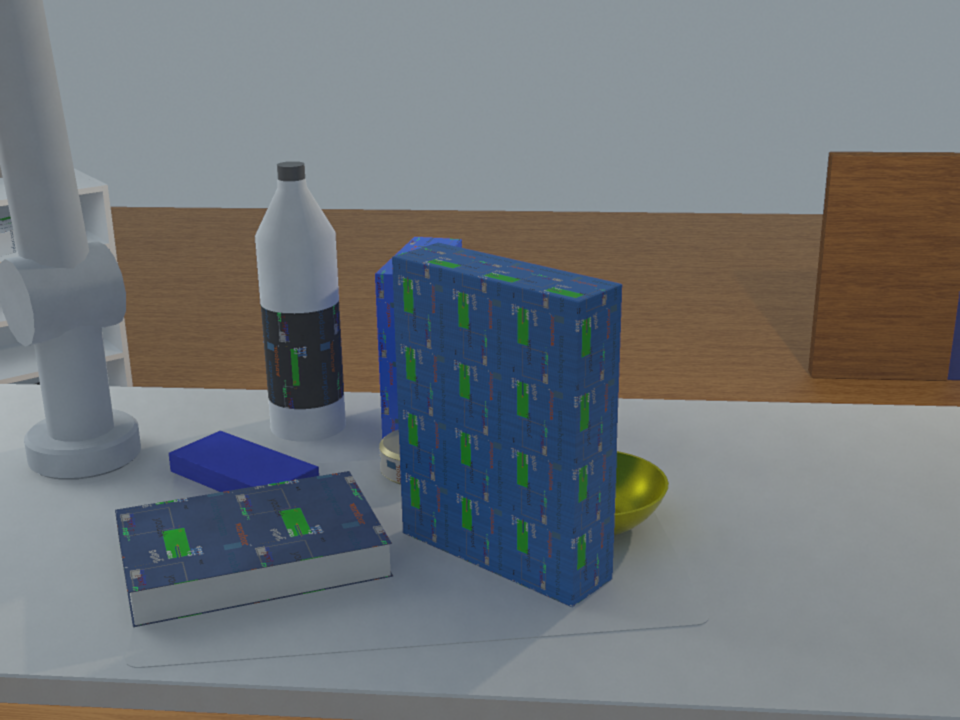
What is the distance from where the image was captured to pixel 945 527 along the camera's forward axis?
1.165 meters

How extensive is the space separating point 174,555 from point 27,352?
222.6cm

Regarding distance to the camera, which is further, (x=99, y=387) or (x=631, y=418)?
(x=631, y=418)

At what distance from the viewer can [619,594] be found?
105.6 centimetres

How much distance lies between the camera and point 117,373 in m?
3.157

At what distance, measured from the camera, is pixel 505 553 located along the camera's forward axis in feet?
3.521

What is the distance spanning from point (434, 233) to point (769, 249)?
4.778 ft

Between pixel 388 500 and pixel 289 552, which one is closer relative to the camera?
pixel 289 552

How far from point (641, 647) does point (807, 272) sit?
3.945 m

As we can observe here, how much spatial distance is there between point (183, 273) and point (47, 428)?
3586 millimetres

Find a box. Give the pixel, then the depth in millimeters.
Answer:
[235, 463], 1258 millimeters

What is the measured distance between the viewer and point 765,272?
4.715m

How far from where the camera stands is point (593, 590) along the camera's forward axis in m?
1.057

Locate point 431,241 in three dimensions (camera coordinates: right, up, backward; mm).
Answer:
(-56, 138, -1389)

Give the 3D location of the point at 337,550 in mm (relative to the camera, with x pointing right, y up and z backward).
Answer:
(-127, -170, -1065)

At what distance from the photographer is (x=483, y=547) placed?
3.577ft

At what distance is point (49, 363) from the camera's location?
49.61 inches

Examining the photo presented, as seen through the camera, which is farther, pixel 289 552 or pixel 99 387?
pixel 99 387
